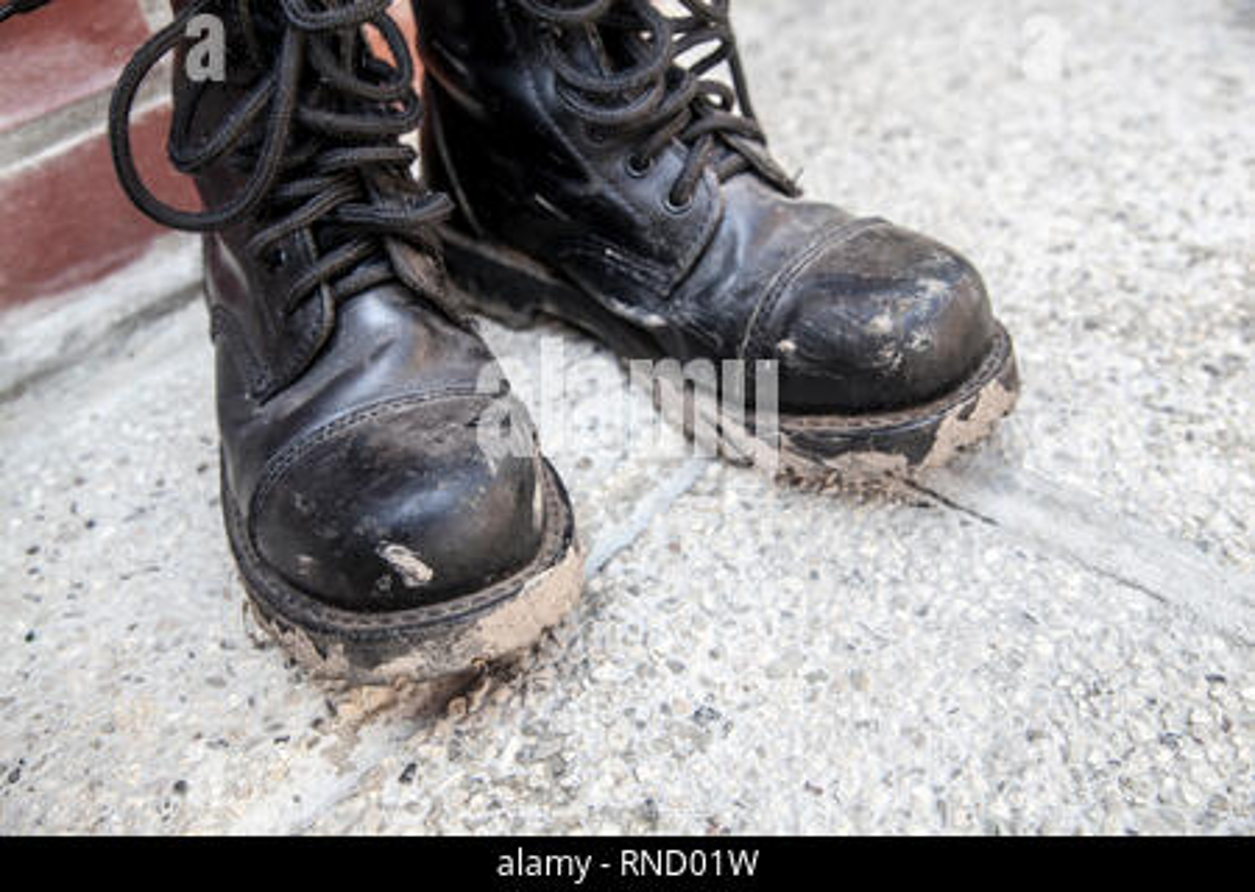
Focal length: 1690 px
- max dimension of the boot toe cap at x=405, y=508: 9 cm
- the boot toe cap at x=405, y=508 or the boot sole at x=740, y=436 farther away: The boot sole
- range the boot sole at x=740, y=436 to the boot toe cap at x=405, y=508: 16 cm
